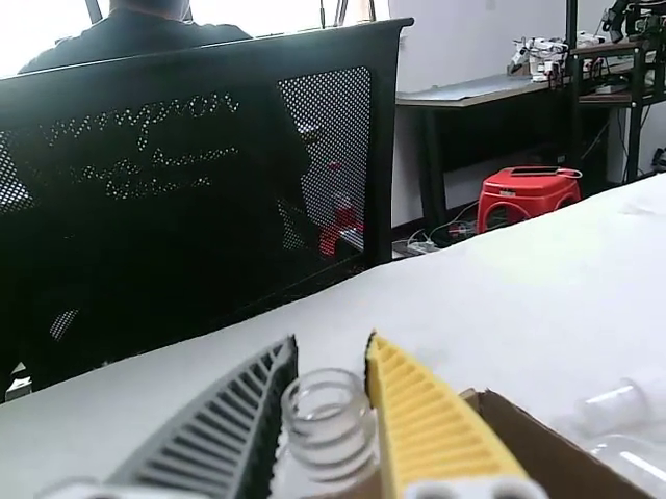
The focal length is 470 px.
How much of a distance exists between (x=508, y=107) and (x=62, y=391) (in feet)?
6.89

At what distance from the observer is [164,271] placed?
0.44 m

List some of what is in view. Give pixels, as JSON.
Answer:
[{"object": "black mesh chair", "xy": [187, 176]}, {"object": "clear bottle", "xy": [327, 417]}]

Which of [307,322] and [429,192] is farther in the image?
[429,192]

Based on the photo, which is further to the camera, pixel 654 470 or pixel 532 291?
pixel 532 291

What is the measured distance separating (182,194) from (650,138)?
2.42 metres

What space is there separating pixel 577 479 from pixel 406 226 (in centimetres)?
221.2

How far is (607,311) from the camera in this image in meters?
0.30

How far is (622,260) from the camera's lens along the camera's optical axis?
1.158ft

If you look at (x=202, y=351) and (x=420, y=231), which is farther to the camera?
(x=420, y=231)

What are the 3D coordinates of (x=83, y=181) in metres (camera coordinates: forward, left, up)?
(0.385, 0.204, 0.057)

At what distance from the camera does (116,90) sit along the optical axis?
0.34m

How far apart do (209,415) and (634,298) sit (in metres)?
0.31

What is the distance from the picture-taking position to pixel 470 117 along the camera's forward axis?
2037mm

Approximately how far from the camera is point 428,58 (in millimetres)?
2118

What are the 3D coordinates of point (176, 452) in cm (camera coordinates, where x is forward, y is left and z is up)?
(8.3, 2.8, -3.6)

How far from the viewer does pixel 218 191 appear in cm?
42.5

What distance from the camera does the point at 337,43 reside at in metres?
0.39
